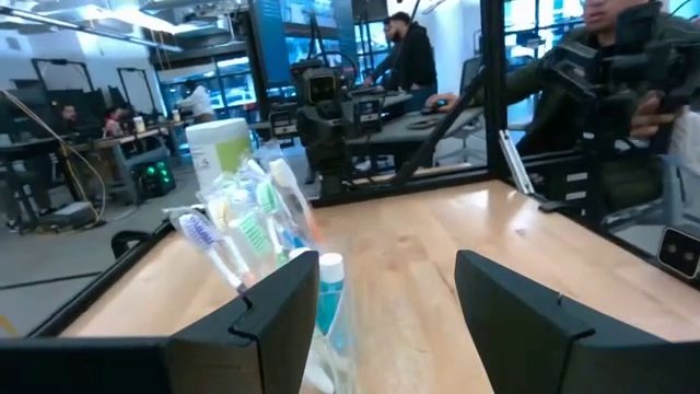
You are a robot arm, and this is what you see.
How far is the purple-handled brush laterally from where the fingertips are, in cm? Answer in a sentence.
To be in line with the purple-handled brush, the fingertips should slide 11.7 cm left.
What is the distance between the camera and the purple-handled brush, in cm? Answer in a sentence.
The purple-handled brush has a depth from the camera of 25.0 cm.
